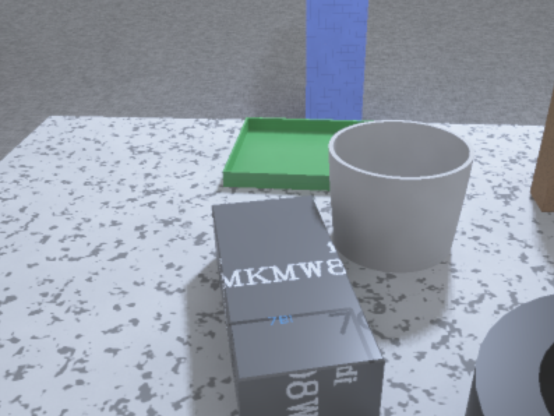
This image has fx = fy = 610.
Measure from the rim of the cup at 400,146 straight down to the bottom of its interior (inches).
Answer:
2 in
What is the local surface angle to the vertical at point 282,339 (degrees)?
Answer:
90°
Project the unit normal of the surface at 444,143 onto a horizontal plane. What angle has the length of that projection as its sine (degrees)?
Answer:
88°
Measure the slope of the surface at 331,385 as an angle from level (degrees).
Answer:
90°
